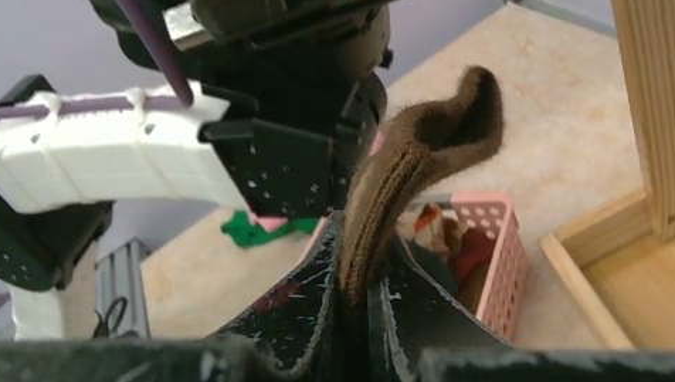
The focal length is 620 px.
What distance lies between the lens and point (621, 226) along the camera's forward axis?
0.527 m

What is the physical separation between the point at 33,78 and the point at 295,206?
232mm

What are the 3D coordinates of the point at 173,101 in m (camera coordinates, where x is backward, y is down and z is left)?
(-0.315, -0.046, 0.083)

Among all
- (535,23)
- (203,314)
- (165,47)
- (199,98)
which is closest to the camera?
(165,47)

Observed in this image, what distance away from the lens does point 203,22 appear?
14.2 centimetres

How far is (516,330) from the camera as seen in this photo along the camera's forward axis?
1.794 feet

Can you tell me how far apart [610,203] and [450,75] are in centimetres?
41.5

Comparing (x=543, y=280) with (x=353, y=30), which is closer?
(x=353, y=30)

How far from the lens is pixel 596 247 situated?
0.537 m

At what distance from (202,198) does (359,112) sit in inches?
4.09

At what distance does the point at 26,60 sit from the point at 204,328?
420 millimetres

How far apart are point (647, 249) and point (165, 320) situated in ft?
1.893

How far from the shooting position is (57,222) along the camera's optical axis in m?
0.423

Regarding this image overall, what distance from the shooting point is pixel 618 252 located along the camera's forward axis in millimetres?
542

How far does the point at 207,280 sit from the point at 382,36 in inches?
24.84

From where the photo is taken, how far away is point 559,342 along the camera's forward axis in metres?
0.519

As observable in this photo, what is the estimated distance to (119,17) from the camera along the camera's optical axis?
258 millimetres

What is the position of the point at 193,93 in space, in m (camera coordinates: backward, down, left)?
(-0.301, -0.048, 0.070)

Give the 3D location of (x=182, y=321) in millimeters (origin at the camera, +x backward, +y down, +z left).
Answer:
(-794, 161, 192)

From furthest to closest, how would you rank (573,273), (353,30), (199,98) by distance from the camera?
(573,273)
(199,98)
(353,30)

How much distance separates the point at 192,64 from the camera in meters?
0.274

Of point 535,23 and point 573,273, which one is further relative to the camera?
point 535,23

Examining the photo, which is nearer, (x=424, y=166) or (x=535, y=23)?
(x=424, y=166)
